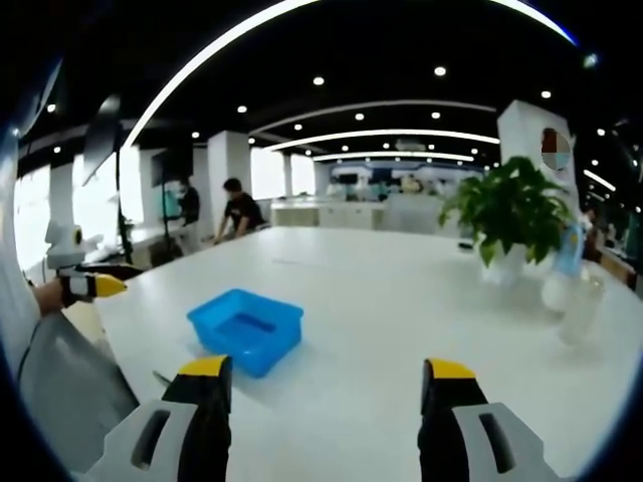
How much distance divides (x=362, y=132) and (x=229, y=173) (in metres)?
2.97

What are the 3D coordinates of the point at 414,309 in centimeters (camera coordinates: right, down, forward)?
(18.0, 10.7, 39.0)

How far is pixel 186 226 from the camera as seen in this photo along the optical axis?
1.96 metres

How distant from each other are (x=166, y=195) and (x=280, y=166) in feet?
13.62

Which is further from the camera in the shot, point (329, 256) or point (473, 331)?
point (329, 256)

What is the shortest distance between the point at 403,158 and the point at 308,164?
99.41 inches

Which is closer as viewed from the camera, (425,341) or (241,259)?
(425,341)

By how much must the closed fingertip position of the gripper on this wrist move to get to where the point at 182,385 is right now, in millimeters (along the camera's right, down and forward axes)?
(-89, 15, -37)

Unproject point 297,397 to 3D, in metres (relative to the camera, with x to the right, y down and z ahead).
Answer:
(-0.032, 0.171, 0.216)

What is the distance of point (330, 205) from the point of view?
2795mm

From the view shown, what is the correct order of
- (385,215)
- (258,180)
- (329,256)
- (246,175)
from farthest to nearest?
(258,180) > (246,175) > (385,215) > (329,256)

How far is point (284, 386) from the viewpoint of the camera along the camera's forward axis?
233mm

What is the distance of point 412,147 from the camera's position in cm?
440.1

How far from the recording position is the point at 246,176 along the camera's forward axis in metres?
3.88

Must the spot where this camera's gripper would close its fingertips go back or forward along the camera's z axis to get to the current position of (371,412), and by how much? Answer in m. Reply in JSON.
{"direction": "forward", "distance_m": 0.064}

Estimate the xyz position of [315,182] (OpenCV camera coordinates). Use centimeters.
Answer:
(-23.1, -205.6, 566.4)

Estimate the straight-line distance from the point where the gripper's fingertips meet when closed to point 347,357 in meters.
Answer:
0.18

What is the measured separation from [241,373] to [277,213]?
3307mm

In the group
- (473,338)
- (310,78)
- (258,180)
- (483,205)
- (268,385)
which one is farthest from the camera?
(258,180)

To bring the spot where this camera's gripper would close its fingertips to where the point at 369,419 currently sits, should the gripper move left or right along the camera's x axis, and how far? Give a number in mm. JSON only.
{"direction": "right", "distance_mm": 45}

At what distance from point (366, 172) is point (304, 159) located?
1.72 m

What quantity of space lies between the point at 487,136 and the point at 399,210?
3942 mm

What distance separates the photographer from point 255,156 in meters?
4.54

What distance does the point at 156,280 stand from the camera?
1.809 ft

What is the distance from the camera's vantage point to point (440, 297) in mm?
421

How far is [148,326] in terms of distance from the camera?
319 mm

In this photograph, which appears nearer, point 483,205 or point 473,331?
point 473,331
